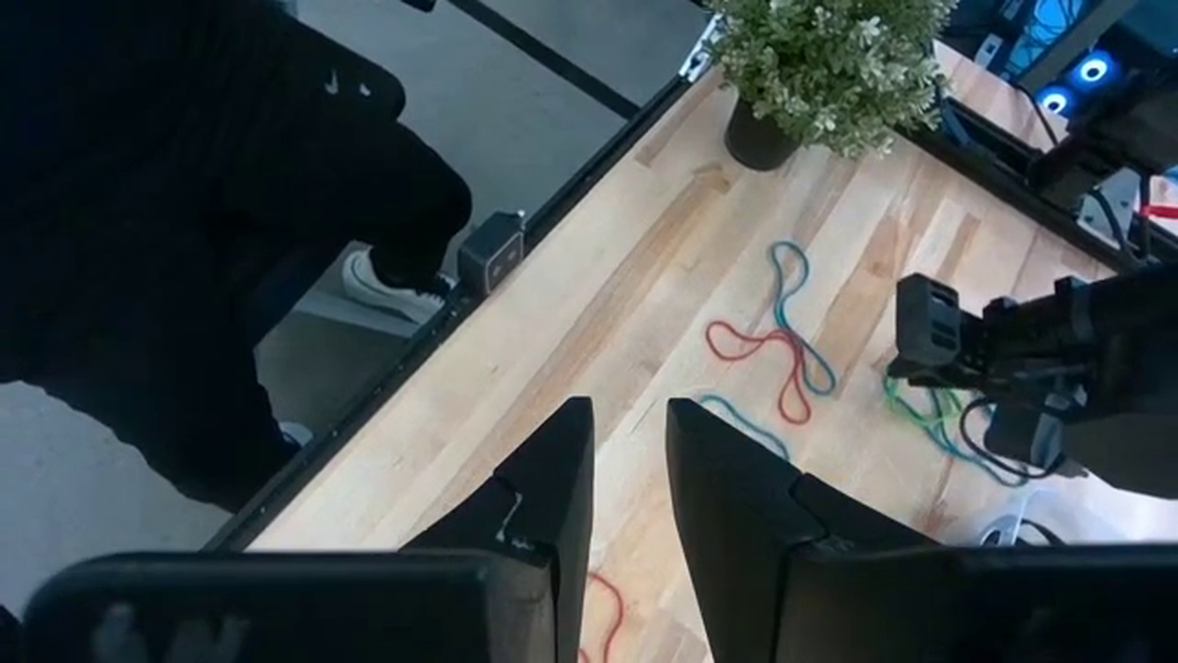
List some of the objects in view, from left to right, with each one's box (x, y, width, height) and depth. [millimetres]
black control box: [458, 212, 67, 85]; 432 mm
red rope: [705, 320, 107, 105]; 489 mm
potted plant: [709, 0, 246, 169]; 434 mm

